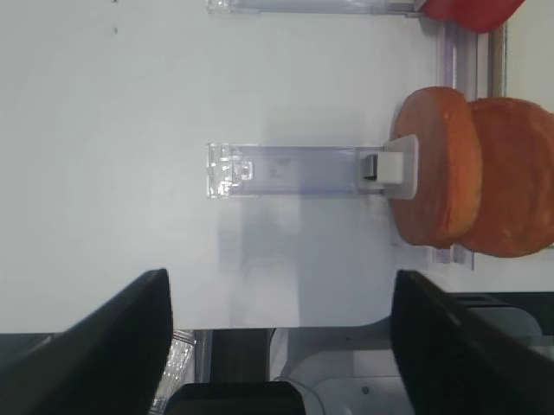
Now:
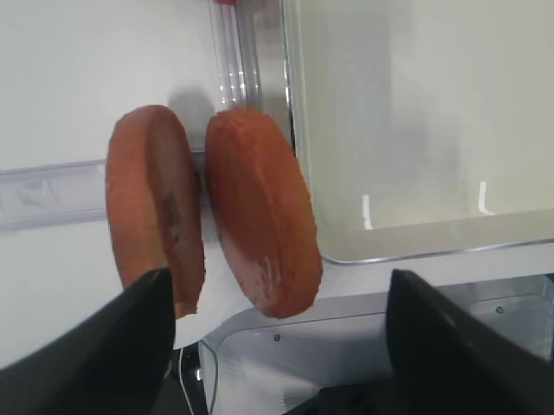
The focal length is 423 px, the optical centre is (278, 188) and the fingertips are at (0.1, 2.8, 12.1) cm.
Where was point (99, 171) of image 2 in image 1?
[343, 155]
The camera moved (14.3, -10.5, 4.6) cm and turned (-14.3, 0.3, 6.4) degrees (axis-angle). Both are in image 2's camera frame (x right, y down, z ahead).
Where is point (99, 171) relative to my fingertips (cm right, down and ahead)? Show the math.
In image 1: (343, 155)
Lens distortion: small
Without the rotation = (343, 155) rotated by (14.3, -0.3, -6.4) degrees = (334, 37)
Disparity in x = 334 - 99 = 235 px
Pixels from centre = 334 - 278 = 56 px
Depth = (focal length * move right - pixels from centre * move ahead) / disparity = (423 * 14.3 - 56 * 4.6) / 235 = (6048.9 - 257.6) / 235 = 5791.3 / 235 = 24.6 cm
Right of the camera = (x - centre x) * depth / focal length = (99 - 278) * 24.6 / 423 = -10.4 cm
Down from the camera = (y - centre y) * depth / focal length = (171 - 188) * 24.6 / 423 = -1.0 cm
From the fingertips = (right, down, depth) - fingertips = (-10.4, -1.0, 24.6) - (0.1, 2.8, 12.1) = (-10.5, -3.8, 12.5) cm
Between the fingers? no
